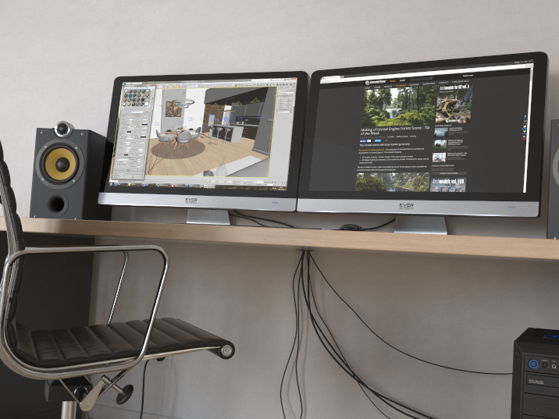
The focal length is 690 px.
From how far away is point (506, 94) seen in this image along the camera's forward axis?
1.92 metres

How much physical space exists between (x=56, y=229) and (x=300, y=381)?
0.91m

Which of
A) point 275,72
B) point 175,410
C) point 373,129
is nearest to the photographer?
point 373,129

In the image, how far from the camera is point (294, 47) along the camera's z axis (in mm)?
2372

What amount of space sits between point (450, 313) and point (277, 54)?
1.04 meters

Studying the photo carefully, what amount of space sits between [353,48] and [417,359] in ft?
3.33

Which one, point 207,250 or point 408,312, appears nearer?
point 408,312

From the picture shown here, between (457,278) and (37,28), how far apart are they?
6.38 feet

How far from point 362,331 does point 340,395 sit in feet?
0.72

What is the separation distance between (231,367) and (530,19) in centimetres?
146

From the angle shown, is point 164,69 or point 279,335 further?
point 164,69

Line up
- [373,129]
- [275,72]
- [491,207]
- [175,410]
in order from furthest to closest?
[175,410] > [275,72] > [373,129] > [491,207]

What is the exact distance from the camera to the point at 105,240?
2.61m

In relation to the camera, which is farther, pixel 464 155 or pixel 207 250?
pixel 207 250

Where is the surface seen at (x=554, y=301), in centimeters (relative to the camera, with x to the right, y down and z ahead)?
(79, 26, 197)

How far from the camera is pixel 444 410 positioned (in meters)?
2.06

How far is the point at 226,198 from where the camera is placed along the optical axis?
2239mm

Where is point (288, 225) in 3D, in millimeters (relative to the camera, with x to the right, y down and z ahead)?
(30, 54, 2284)

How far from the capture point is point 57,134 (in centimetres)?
239

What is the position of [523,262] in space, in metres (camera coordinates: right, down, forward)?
(0.71, 0.15, 2.01)

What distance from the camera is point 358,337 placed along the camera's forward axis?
2.19 metres

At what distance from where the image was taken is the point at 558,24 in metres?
2.04

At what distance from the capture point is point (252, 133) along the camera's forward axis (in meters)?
2.26
